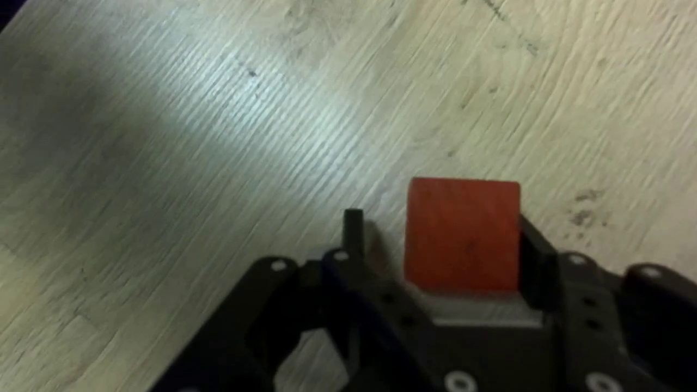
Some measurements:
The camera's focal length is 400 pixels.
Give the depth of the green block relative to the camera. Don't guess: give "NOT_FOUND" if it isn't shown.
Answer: NOT_FOUND
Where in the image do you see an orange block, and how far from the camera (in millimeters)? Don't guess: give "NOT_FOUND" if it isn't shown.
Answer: (463, 234), 146 millimetres
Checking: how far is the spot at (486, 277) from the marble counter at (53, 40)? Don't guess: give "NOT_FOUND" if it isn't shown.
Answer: NOT_FOUND
